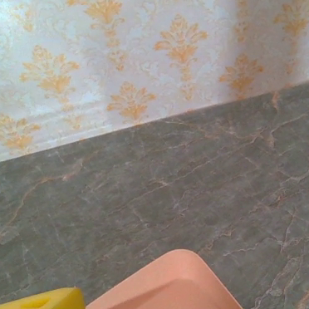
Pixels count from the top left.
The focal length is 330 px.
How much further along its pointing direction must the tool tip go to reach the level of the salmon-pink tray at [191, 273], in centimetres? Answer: approx. 15.2 cm
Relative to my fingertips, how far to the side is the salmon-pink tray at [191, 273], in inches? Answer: left by 0.5 in
